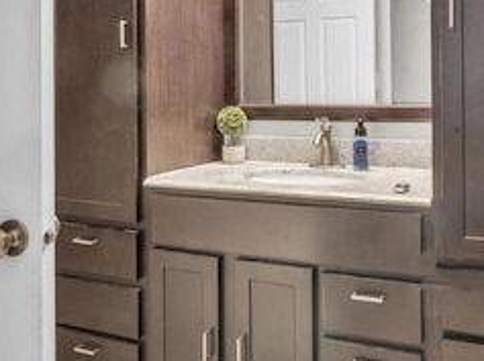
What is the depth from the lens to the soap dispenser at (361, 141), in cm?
249.2
